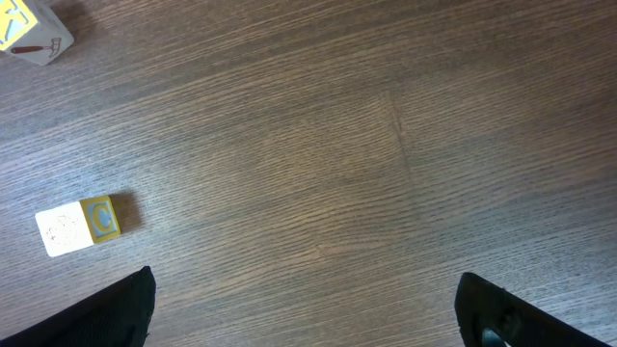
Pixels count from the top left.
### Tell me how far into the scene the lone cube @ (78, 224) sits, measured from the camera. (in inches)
7.6 in.

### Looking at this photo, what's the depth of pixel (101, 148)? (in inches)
8.8 in.

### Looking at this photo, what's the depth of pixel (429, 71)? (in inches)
8.6 in.

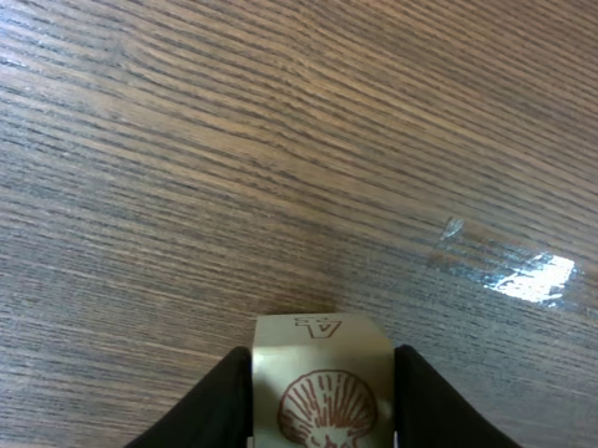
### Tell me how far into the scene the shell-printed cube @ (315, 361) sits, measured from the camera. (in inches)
3.3 in.

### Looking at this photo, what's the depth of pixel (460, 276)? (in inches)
5.0 in.

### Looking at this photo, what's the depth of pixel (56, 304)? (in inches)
4.3 in.

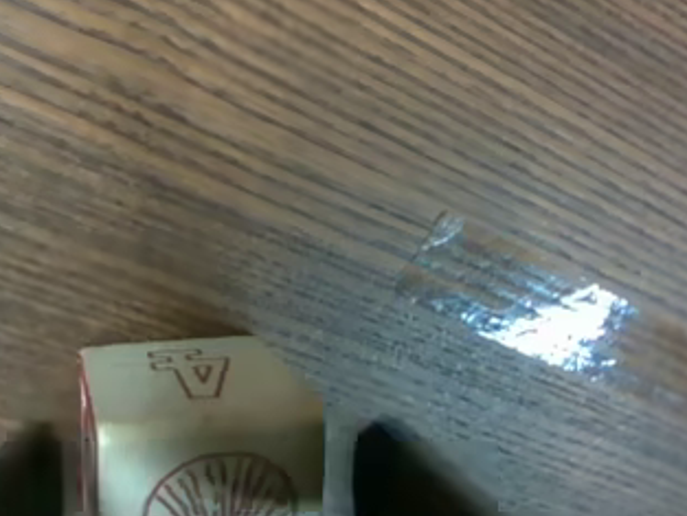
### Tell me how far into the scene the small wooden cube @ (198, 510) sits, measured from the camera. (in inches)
3.6 in.

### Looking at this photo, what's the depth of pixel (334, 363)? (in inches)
5.2 in.

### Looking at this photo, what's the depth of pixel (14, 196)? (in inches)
4.0 in.

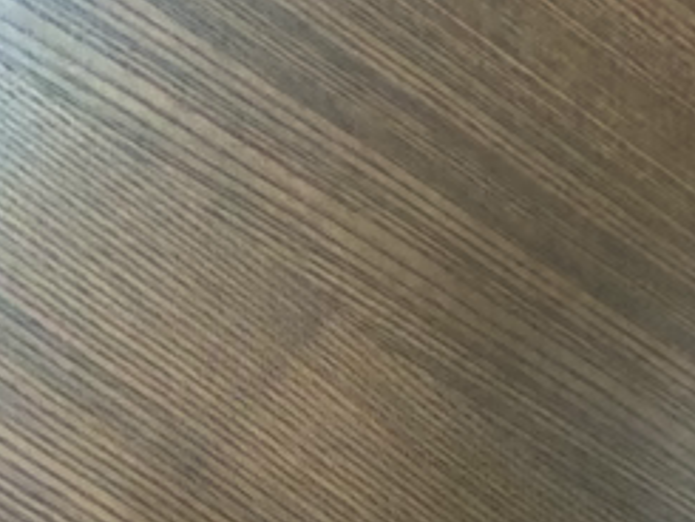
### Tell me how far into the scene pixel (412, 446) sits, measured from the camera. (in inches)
8.2 in.

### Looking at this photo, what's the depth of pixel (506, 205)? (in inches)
8.2 in.

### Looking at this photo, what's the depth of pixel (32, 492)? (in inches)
7.8 in.

